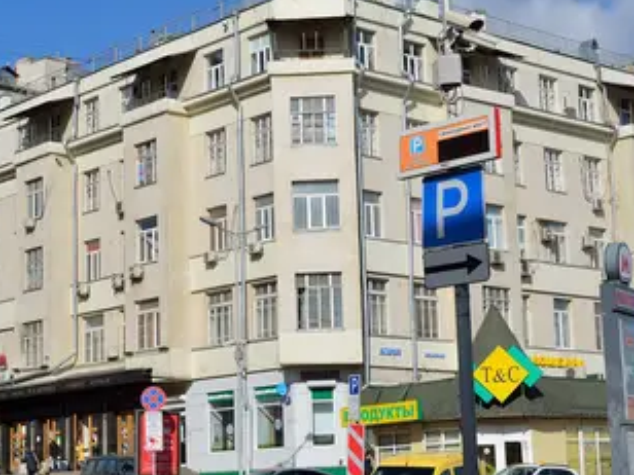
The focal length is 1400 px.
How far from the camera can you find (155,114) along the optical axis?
163 ft

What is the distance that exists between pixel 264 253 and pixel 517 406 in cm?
955

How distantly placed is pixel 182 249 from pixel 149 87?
21.8 feet

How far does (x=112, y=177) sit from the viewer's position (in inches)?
2070

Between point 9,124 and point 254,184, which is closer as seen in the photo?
point 254,184

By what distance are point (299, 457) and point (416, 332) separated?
20.2 ft

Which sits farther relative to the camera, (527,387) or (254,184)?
(254,184)

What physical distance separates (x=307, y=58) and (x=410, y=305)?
356 inches

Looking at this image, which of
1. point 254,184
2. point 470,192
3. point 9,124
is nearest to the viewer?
point 470,192

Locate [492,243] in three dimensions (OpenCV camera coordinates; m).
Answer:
(6.33, 0.22, 50.92)

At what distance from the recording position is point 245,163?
157 feet

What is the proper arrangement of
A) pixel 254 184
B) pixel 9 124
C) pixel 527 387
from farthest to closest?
pixel 9 124 > pixel 254 184 > pixel 527 387

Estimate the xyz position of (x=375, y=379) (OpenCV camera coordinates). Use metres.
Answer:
(1.90, 4.63, 45.85)

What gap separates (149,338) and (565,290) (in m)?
15.8

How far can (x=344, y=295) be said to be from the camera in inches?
1792

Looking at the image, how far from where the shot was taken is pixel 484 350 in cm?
4035

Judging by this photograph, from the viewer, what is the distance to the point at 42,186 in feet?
181

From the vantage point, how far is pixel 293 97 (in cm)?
4656

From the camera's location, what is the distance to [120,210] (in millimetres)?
51558

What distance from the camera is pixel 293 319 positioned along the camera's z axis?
45.1 meters

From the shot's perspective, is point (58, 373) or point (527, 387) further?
point (58, 373)

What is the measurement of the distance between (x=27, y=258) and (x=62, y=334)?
14.9ft

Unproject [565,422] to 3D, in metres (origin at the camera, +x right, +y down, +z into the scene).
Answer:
(7.97, 5.96, 45.75)
